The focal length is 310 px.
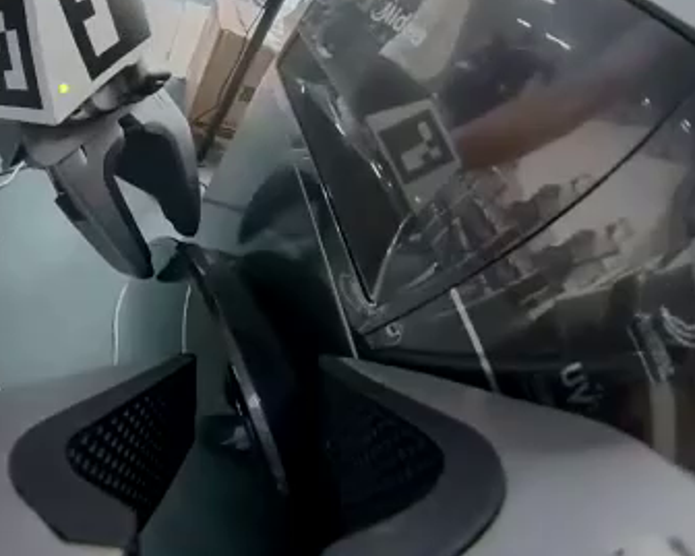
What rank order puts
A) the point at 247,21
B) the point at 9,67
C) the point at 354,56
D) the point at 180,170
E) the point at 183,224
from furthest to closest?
1. the point at 247,21
2. the point at 183,224
3. the point at 180,170
4. the point at 354,56
5. the point at 9,67

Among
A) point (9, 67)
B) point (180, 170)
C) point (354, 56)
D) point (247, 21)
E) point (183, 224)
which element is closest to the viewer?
point (9, 67)

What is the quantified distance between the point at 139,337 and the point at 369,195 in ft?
2.452

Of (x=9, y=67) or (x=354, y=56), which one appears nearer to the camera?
(x=9, y=67)

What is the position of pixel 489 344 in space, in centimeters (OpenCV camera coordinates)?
(3.8, 1.8, 8.6)

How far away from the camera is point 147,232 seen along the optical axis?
30.12 inches

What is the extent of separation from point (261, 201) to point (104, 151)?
0.331ft

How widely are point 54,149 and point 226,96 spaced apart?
0.834m

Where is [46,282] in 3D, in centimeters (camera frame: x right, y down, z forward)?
(-69.2, 4.9, 52.2)

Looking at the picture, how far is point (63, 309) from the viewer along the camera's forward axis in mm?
535

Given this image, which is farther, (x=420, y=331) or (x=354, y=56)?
(x=354, y=56)

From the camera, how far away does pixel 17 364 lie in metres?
0.425

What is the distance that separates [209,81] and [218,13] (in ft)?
0.871

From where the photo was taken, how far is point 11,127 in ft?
0.256

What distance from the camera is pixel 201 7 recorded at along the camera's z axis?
1.637 m

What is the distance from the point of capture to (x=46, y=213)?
22.08 inches

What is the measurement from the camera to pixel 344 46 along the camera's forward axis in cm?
13.1

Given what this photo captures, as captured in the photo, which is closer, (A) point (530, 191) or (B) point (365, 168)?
(A) point (530, 191)

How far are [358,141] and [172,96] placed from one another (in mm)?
1360

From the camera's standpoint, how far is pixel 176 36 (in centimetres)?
125.1

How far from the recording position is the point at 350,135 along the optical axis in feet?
0.418

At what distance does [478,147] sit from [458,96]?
20 millimetres

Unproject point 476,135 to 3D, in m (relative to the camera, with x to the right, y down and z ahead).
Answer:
(0.040, -0.040, 0.087)
